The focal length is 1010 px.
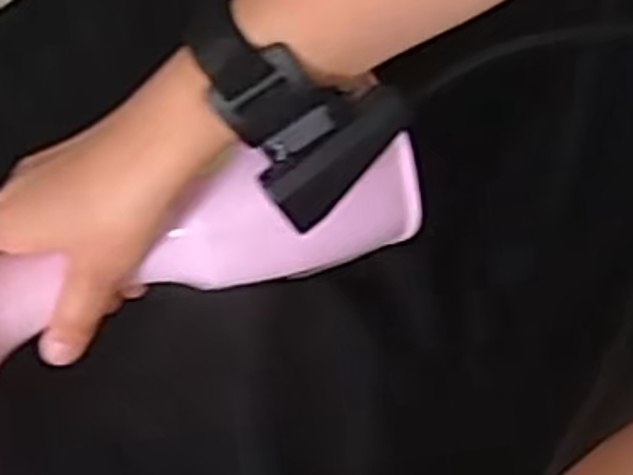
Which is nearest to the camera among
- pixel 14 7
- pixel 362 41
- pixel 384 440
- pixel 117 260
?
pixel 362 41

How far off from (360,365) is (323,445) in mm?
41

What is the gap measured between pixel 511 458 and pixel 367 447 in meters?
0.07

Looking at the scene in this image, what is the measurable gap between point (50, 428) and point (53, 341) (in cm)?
4.1

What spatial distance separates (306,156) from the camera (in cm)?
41.6

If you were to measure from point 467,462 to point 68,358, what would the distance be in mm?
184

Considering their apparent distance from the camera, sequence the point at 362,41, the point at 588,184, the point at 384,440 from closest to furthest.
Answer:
1. the point at 362,41
2. the point at 384,440
3. the point at 588,184

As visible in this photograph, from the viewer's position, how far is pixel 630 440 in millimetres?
432

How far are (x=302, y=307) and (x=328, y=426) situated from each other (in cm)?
5.8

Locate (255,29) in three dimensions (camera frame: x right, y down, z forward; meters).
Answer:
(-0.021, -0.075, 0.378)

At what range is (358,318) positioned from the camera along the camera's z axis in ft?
1.60

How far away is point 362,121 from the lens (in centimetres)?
41.9

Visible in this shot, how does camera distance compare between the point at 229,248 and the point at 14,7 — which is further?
the point at 14,7

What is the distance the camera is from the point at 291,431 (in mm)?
471

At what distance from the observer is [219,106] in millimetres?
386

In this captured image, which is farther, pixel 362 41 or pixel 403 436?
pixel 403 436

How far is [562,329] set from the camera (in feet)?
1.58

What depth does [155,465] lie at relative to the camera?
466mm

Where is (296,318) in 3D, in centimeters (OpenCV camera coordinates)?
(-0.9, 3.8, 48.4)

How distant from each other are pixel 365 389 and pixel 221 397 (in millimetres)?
67

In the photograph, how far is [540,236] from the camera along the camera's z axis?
50.4cm

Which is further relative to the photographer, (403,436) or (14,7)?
(14,7)

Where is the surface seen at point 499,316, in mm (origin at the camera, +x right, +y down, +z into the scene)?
(90, 39, 488)
